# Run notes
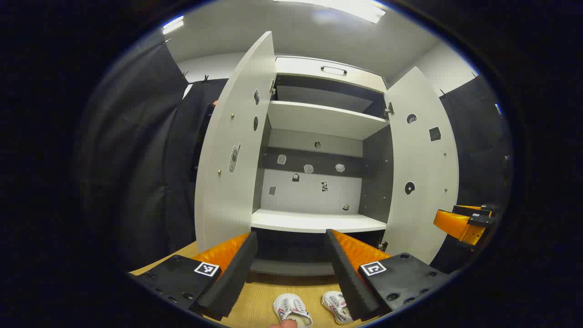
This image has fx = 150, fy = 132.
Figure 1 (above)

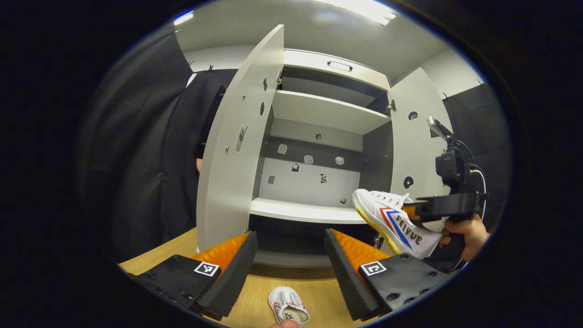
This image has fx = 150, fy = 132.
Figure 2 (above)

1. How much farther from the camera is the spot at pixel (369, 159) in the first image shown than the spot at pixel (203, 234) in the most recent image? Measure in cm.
50.1cm
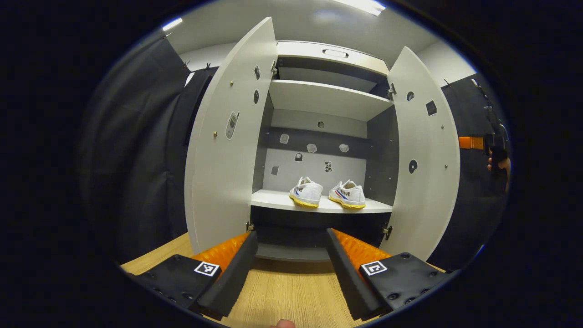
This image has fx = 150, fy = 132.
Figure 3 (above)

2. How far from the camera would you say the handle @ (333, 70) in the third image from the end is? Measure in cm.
47.7cm
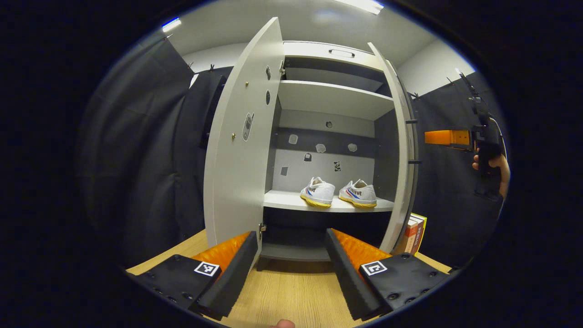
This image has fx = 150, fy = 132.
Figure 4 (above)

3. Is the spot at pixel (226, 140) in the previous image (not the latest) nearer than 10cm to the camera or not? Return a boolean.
false
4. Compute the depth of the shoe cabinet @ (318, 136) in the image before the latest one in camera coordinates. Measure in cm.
68.5cm
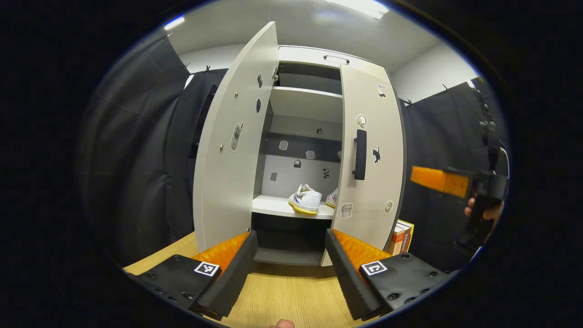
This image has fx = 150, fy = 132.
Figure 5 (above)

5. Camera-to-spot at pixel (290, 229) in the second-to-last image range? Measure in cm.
58.7cm
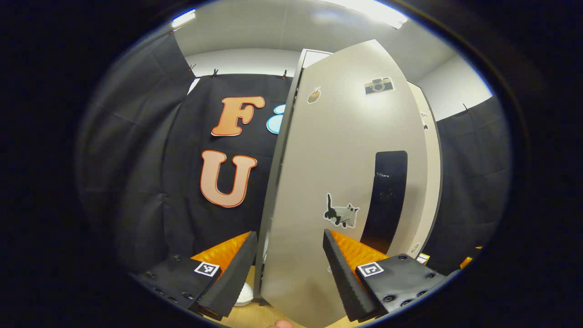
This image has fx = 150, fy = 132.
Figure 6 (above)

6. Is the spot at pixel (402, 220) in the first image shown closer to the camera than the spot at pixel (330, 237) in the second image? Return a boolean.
false
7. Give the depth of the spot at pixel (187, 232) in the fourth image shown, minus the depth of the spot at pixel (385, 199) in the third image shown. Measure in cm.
33.5cm
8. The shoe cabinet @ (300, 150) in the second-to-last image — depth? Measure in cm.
70.1cm
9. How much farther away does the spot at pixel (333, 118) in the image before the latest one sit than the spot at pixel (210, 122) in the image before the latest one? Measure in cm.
50.2cm
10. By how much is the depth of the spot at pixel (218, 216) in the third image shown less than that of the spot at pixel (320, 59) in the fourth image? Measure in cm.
22.3cm
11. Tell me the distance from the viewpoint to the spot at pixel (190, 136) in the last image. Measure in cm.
69.3cm
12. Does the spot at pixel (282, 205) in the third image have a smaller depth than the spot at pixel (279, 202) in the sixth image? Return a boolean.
false
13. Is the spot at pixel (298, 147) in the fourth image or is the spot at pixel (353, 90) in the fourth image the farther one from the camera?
the spot at pixel (298, 147) in the fourth image
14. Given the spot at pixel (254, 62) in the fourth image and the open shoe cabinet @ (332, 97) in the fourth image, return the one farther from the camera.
the open shoe cabinet @ (332, 97) in the fourth image
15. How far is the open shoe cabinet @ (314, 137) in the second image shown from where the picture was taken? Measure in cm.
71.4cm
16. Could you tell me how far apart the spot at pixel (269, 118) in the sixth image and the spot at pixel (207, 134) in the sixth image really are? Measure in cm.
37.0cm
